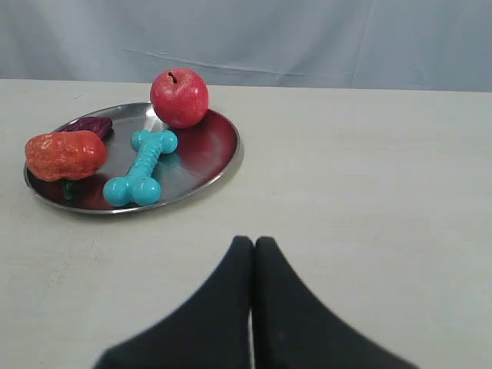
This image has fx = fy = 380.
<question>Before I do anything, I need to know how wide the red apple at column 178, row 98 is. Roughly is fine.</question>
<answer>Around 8 cm, I'd say.</answer>
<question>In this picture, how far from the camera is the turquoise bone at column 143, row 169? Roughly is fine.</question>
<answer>Approximately 43 cm.</answer>
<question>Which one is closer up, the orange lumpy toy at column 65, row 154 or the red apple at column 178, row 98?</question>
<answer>The orange lumpy toy is nearer the lens.</answer>
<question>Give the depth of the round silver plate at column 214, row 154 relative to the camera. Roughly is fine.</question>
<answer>The round silver plate at column 214, row 154 sits about 49 cm away.</answer>
